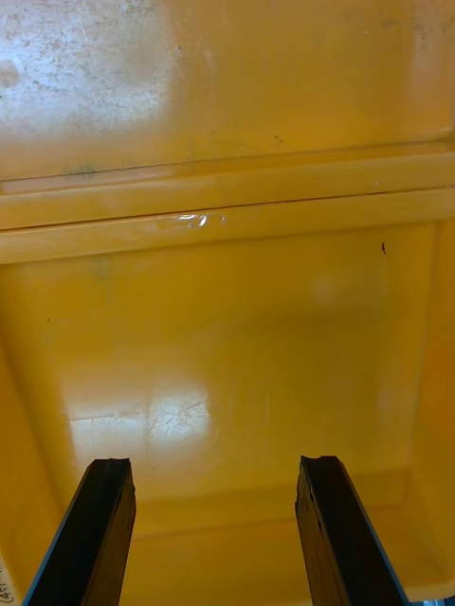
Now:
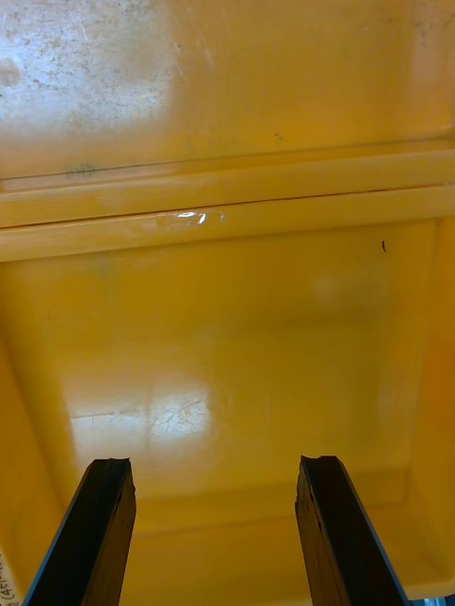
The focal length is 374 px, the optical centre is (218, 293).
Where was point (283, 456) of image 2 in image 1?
[283, 458]
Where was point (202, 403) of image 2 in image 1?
[202, 405]
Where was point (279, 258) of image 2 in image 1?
[279, 259]
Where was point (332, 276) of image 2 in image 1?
[332, 277]
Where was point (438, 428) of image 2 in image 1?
[438, 430]
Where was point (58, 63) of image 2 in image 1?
[58, 65]
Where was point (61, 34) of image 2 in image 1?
[61, 36]
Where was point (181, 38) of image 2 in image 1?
[181, 40]
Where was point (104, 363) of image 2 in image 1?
[104, 365]
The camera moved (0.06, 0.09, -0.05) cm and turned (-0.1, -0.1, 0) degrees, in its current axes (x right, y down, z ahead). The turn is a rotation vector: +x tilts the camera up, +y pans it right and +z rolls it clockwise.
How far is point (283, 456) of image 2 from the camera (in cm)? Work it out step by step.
Match in image 1: (283, 458)
Lens distortion: small
Without the rotation = (283, 458) rotated by (0.1, 0.1, 0) degrees = (284, 457)
Disparity in x = 284 - 283 = 1 px, too small to triangulate
Estimated depth ≈ 30.6 cm
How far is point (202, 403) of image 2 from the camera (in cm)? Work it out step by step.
Match in image 1: (202, 405)
Lens distortion: small
Without the rotation = (202, 405) rotated by (0.1, 0.1, 0) degrees = (203, 404)
Disparity in x = 203 - 202 = 1 px, too small to triangulate
Estimated depth ≈ 28.3 cm
